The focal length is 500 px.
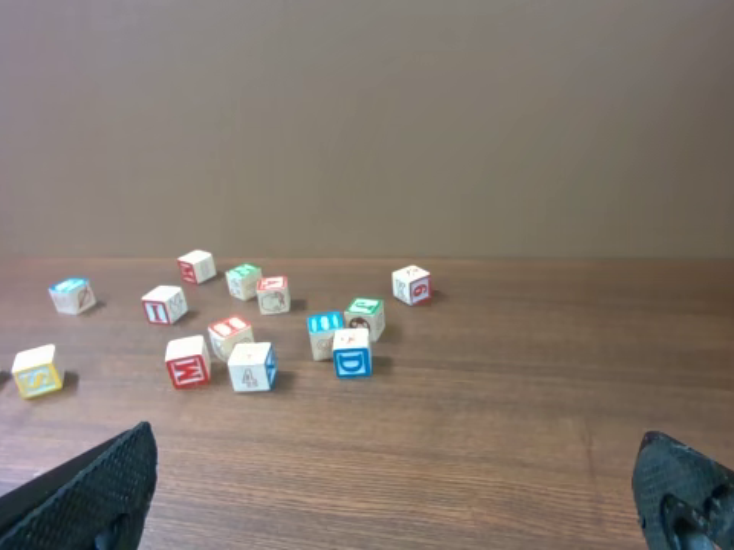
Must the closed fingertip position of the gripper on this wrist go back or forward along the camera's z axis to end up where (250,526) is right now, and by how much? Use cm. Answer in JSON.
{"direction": "forward", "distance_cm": 20.7}

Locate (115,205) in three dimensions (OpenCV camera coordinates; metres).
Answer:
(-0.343, -0.095, 0.697)

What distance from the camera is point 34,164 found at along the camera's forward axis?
69.2 centimetres

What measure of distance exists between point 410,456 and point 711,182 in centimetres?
46.2

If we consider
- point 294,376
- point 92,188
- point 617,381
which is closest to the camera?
point 617,381

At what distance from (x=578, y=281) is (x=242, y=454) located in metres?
0.395

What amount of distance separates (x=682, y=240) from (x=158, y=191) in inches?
26.09

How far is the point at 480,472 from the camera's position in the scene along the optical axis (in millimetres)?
320

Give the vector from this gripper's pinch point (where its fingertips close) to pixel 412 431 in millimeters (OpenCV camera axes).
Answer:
(28, 79, 265)

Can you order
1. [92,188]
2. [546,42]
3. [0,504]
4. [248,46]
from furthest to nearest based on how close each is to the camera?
[92,188] > [248,46] > [546,42] > [0,504]

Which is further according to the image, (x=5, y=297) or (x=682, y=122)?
(x=5, y=297)

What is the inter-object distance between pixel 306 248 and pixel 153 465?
57.7 cm

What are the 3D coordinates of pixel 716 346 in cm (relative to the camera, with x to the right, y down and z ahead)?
(30.7, 6.2, 41.5)

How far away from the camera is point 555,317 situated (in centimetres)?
48.2

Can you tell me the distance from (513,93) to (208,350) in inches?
16.27

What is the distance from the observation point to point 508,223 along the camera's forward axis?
1.958 feet

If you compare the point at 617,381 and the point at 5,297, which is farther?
the point at 5,297

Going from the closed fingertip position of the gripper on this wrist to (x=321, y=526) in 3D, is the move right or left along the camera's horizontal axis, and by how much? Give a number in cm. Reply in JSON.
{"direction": "left", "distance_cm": 3.2}

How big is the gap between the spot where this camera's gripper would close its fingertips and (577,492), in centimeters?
25.8

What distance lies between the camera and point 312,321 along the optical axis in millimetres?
452

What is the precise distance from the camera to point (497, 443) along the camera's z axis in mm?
340

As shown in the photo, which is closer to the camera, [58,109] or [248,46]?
[248,46]

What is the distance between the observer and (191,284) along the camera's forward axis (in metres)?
0.626

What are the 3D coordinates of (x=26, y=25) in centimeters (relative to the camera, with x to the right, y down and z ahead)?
(-40.2, -29.6, 60.6)

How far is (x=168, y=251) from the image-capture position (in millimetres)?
714

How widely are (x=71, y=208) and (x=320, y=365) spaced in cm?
49.1

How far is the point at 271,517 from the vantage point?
0.306 m
